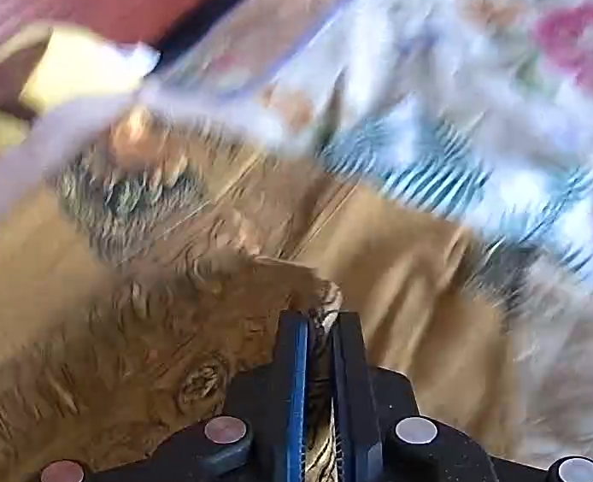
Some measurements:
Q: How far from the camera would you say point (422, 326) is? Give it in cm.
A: around 14 centimeters
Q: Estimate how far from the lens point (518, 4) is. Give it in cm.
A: around 74 centimeters
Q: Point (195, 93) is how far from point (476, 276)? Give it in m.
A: around 0.56 meters
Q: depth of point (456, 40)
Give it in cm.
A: around 69 centimeters
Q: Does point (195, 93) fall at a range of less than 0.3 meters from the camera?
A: no
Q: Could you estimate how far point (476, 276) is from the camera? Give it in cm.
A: around 15 centimeters
